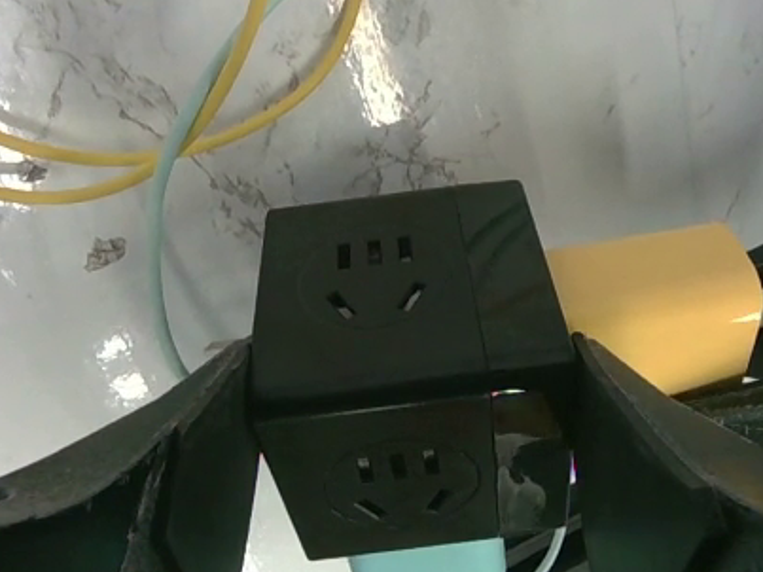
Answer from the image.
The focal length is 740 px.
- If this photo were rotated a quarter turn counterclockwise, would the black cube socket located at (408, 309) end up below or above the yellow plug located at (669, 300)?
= below
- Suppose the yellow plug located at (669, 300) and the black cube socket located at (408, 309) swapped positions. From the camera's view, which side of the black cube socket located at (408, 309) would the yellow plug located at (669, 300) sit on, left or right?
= left
